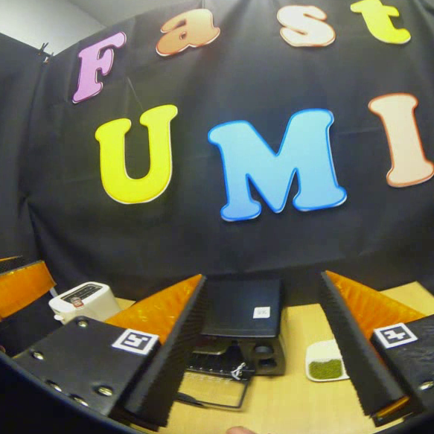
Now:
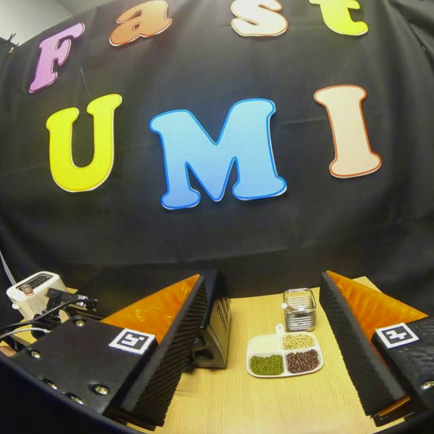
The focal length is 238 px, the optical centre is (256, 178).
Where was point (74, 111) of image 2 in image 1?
[125, 122]
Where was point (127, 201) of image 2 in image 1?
[185, 213]
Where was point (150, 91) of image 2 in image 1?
[205, 102]
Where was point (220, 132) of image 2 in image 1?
[281, 143]
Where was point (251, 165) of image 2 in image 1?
[311, 176]
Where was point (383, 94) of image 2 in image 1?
[433, 102]
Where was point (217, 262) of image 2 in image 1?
[277, 272]
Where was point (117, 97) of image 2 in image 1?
[172, 109]
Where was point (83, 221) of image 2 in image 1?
[136, 232]
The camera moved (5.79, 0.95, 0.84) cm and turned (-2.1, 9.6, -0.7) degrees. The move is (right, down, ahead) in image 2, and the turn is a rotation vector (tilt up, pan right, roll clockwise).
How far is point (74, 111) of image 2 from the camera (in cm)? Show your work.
Same point in image 1: (125, 122)
Lens distortion: too large to triangulate
Depth ≈ 56.0 cm
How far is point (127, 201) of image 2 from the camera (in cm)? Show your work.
Same point in image 1: (185, 213)
Lens distortion: too large to triangulate
Depth ≈ 60.0 cm
